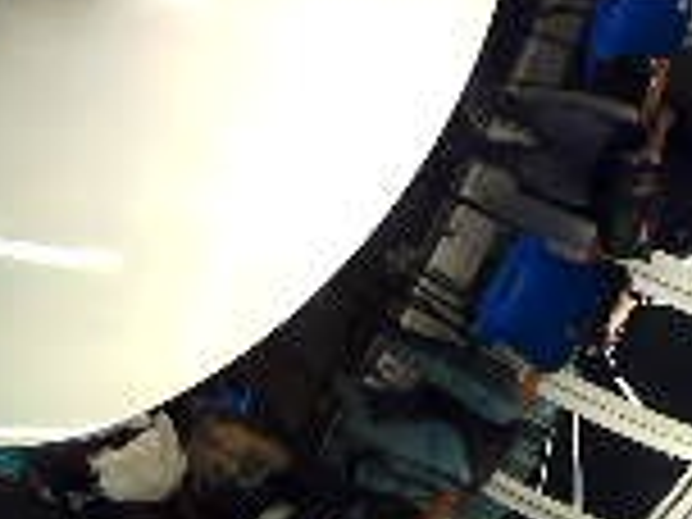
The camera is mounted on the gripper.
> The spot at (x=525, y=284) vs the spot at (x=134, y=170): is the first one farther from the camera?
yes
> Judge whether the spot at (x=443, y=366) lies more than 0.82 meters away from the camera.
yes
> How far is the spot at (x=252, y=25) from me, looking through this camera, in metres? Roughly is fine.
about 0.2 meters
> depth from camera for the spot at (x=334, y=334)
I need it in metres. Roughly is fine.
about 2.0 meters
